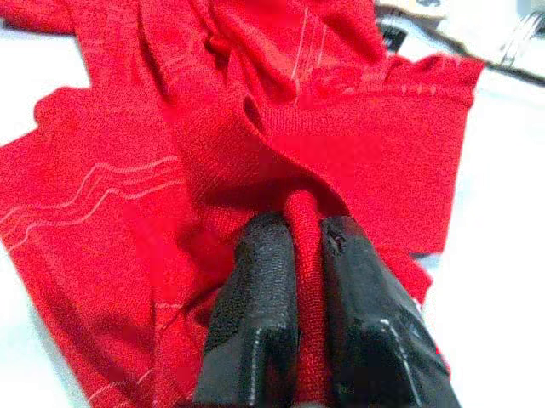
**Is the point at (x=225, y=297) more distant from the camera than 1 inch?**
yep

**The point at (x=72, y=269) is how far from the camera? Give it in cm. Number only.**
11.0

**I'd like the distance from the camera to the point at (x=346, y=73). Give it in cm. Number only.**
18.2

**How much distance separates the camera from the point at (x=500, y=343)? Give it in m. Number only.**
0.136

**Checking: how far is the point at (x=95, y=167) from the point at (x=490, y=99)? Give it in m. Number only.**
0.272

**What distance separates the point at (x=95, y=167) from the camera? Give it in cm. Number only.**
13.3

